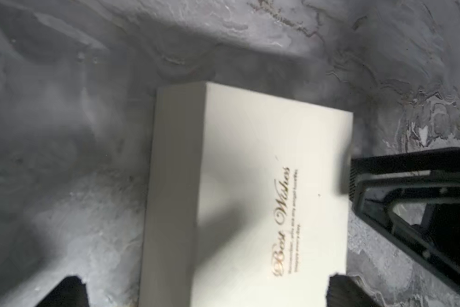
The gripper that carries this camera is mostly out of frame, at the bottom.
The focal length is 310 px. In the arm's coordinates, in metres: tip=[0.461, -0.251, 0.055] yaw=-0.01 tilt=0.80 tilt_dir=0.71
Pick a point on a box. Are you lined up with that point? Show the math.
Box: at (251, 217)
Going straight down, the gripper lands at: (198, 288)
Offset right in the picture ≈ 0.024 m
Offset up in the picture ≈ 0.017 m
Picture right, in the arm's axes = (cos(yaw), sin(yaw)) = (cos(-0.01), sin(-0.01)) = (1.000, -0.010)
Picture up, in the arm's axes = (-sin(yaw), cos(yaw)) = (0.010, 1.000)
Move = offset right × picture right + offset up × picture up = 0.024 × (1.000, -0.010) + 0.017 × (0.010, 1.000) = (0.024, 0.017) m
Target = tip + move = (0.461, -0.251) + (0.024, 0.017) = (0.485, -0.234) m
Length of the move = √(0.024² + 0.017²) = 0.029 m
Lined up (within 0.02 m)? 0.029 ≥ 0.02, so no
